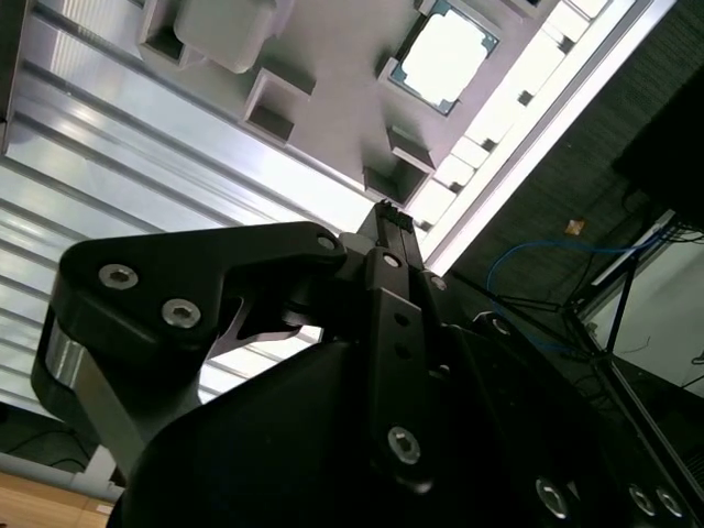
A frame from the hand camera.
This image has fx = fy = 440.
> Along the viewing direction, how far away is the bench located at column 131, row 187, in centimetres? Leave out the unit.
34.2
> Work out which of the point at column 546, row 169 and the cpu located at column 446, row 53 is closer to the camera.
cpu located at column 446, row 53
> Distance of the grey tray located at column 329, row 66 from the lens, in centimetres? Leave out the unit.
28.8
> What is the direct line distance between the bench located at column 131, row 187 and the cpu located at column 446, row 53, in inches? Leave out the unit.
10.0
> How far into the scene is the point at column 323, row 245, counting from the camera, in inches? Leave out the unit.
4.6
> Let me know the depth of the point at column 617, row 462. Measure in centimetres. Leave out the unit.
8.3
